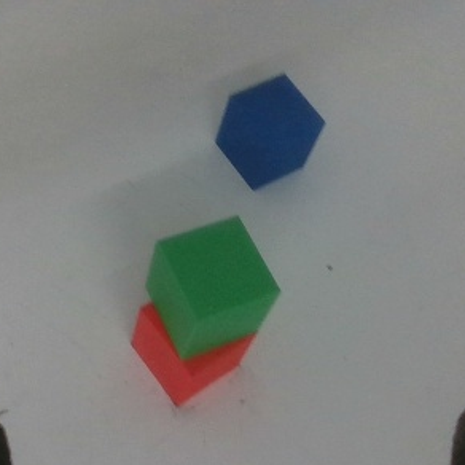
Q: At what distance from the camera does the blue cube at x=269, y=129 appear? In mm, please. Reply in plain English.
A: Looking through the camera, the blue cube at x=269, y=129 is about 511 mm away.
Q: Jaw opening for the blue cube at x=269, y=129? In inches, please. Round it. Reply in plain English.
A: To grasp the blue cube at x=269, y=129, the gripper must open about 3 in.
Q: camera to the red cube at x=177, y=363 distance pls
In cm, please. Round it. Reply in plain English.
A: Seen from the camera, the red cube at x=177, y=363 lies at a depth of 41 cm.
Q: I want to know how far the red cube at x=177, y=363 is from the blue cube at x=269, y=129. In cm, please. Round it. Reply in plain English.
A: Measured in 3D, the distance from the red cube at x=177, y=363 to the blue cube at x=269, y=129 is 19 cm.
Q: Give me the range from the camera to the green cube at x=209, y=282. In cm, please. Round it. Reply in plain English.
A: Seen from the camera, the green cube at x=209, y=282 lies at a depth of 37 cm.
